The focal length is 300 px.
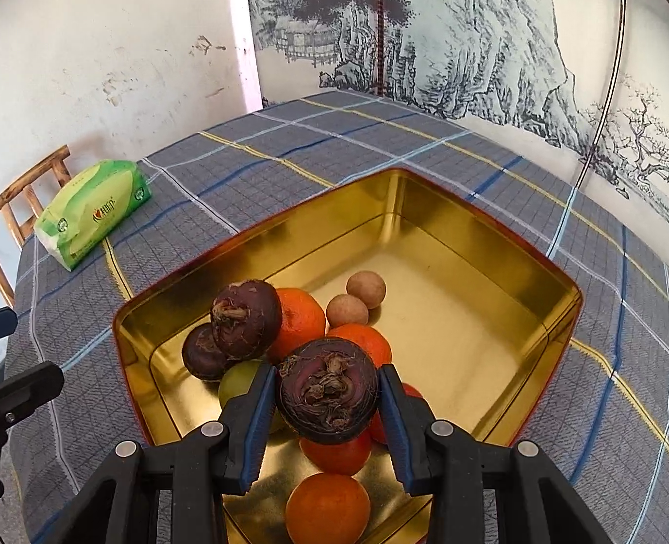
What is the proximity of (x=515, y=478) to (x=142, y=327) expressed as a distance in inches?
7.59

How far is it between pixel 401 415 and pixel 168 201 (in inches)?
12.71

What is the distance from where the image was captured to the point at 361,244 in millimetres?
237

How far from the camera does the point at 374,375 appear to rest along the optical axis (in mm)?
103

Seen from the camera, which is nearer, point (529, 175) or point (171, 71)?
point (529, 175)

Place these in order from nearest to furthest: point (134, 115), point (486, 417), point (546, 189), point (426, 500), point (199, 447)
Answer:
point (199, 447) < point (426, 500) < point (486, 417) < point (546, 189) < point (134, 115)

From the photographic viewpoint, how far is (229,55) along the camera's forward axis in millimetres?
796

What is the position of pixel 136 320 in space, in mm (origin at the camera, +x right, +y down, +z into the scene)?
(-116, 26, 146)

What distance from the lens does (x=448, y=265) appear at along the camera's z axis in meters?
0.22

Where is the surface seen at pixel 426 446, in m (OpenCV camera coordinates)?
(0.025, 0.046, 0.068)

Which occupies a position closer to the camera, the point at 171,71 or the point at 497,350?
the point at 497,350

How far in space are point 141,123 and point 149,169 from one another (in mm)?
615

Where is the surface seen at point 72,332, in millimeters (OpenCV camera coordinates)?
(-223, 46, 176)

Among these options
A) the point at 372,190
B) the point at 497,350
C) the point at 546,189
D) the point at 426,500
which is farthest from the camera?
the point at 546,189

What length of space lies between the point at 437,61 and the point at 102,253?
0.67m

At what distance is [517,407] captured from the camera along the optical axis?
125 millimetres

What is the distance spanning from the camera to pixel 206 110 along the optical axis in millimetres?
869

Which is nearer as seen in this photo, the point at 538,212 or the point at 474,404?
the point at 474,404

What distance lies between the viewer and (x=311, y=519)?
0.09m

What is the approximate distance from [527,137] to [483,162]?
23.6cm

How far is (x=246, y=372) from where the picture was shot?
0.13 meters

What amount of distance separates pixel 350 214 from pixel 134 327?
0.17 m

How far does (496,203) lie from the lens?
11.46 inches
